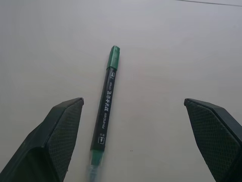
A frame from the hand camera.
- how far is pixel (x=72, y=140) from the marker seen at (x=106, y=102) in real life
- Approx. 67 millimetres.
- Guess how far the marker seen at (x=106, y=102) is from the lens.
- Approx. 144 millimetres.
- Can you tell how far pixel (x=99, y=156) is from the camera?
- Approx. 124 millimetres.
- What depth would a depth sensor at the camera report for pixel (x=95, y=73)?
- Approx. 160 millimetres.
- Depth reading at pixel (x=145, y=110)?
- Approx. 146 millimetres.
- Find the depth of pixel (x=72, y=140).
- Approx. 81 millimetres.
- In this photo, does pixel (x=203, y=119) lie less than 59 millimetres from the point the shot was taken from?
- Nope.
